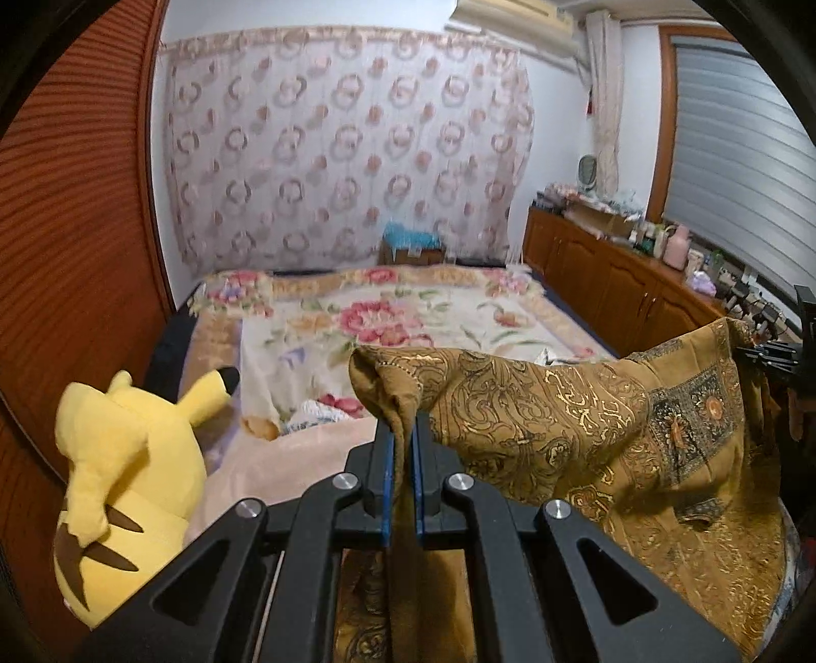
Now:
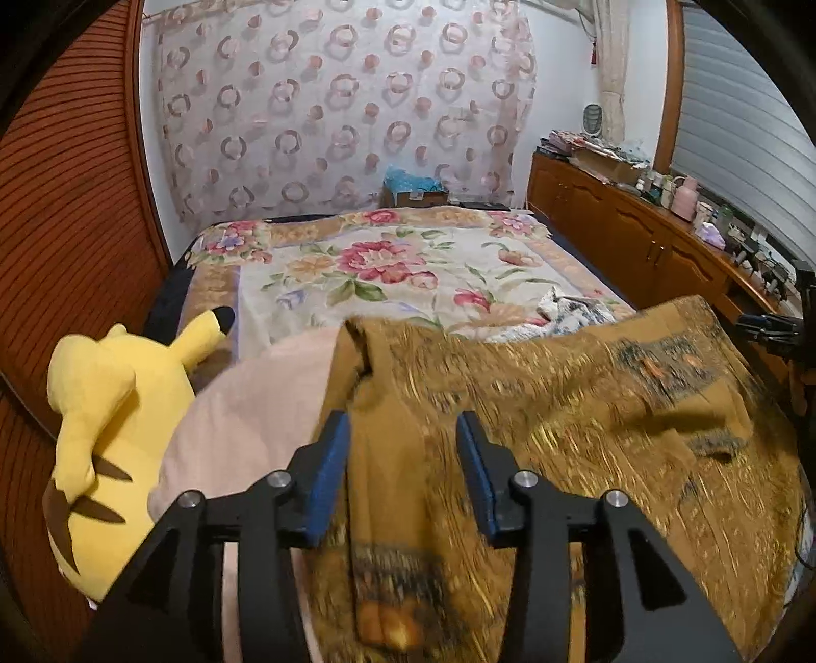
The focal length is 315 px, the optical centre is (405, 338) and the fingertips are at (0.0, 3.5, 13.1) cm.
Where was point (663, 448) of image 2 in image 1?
[656, 518]
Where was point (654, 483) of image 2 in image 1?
[640, 551]
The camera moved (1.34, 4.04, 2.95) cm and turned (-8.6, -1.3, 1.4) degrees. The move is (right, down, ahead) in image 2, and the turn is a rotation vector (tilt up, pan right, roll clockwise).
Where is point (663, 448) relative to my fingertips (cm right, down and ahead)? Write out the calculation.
Match in image 1: (656, 518)
Lens distortion: too large to triangulate
Estimated depth: about 18.1 cm
Right of the camera: about 21.3 cm
Down from the camera: about 9.0 cm
Offset = (right, down, depth) - fingertips = (21.3, 9.0, 18.1) - (0.0, 3.5, 13.1) = (21.3, 5.5, 5.0) cm
Between the fingers? no
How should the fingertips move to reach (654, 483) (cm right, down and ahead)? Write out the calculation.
Match in image 1: (640, 551)
Lens distortion: too large to triangulate
Estimated depth: about 16.2 cm
Right of the camera: about 18.8 cm
Down from the camera: about 11.0 cm
Offset = (right, down, depth) - fingertips = (18.8, 11.0, 16.2) - (0.0, 3.5, 13.1) = (18.8, 7.5, 3.1) cm
Between the fingers? no
